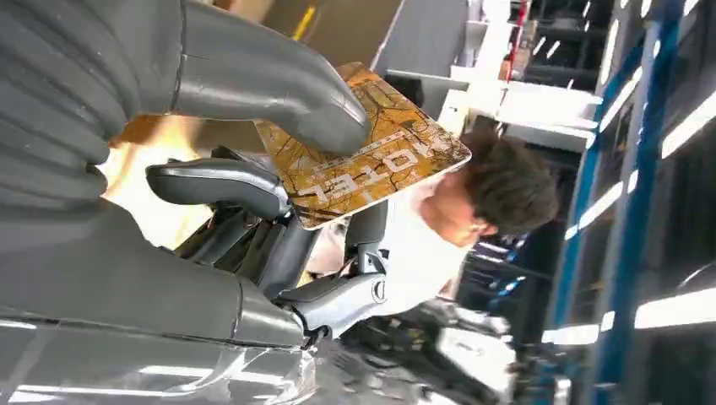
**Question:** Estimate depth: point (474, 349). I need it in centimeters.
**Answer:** 199.0 cm

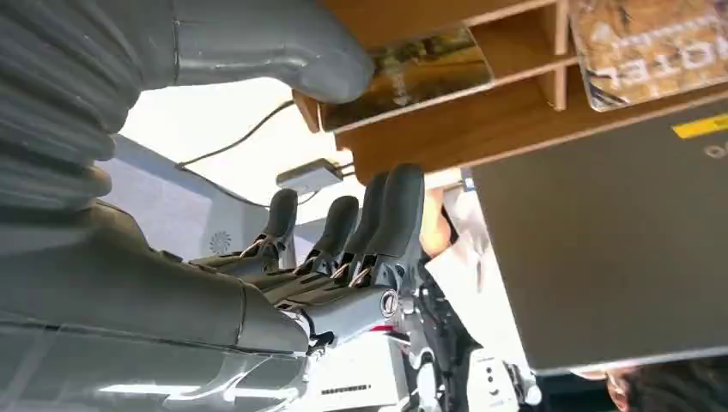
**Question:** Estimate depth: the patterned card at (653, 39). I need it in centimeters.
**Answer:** 12.7 cm

